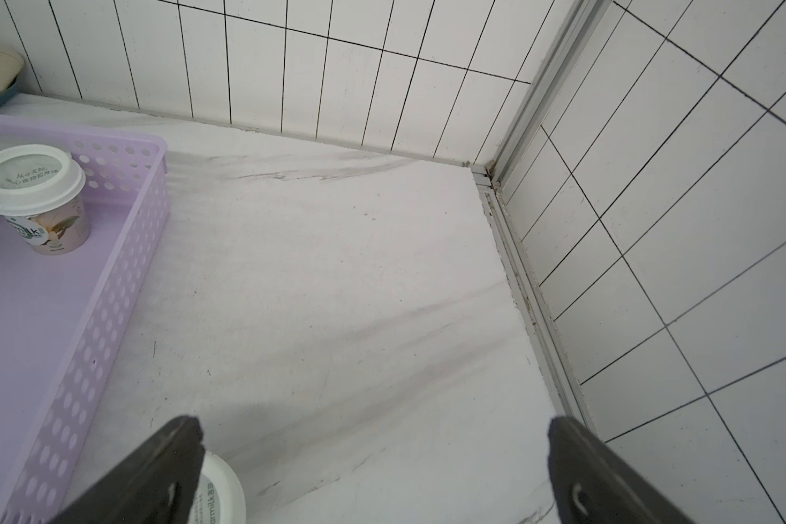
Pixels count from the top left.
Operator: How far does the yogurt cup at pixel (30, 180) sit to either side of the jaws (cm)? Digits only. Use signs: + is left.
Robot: 30.0
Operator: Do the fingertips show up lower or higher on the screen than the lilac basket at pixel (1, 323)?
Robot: lower
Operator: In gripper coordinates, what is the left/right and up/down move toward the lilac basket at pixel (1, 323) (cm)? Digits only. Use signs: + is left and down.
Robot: 31.2, 11.0
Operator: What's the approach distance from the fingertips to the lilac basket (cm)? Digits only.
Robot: 17.0
